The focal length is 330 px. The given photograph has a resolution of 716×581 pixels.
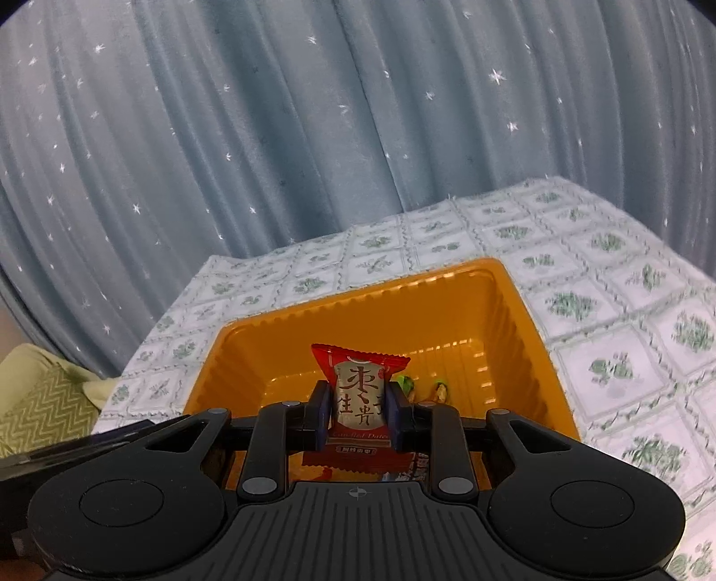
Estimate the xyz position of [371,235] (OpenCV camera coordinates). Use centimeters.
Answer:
(2.4, -12.7, 56.7)

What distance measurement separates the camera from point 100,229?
648 mm

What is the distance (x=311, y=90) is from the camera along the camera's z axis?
488 mm

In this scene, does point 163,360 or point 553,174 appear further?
point 553,174

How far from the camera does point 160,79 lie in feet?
1.59

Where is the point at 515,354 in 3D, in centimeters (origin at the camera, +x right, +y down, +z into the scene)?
(10.6, 3.0, 20.5)

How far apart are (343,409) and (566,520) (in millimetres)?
97

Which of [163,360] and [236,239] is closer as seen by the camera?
[163,360]

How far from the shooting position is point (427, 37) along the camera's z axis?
46.2 cm

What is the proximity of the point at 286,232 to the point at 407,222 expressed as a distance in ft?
0.94

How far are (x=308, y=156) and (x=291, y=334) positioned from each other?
46.0 cm

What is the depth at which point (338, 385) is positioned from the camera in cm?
13.3

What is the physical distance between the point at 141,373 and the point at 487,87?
0.77 metres

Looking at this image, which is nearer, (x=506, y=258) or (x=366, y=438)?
(x=366, y=438)

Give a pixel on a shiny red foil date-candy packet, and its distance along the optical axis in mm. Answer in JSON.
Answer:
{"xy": [358, 389], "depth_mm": 133}

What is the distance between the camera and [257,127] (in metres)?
0.58

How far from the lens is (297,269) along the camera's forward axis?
553 mm

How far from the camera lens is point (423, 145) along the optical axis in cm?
58.1
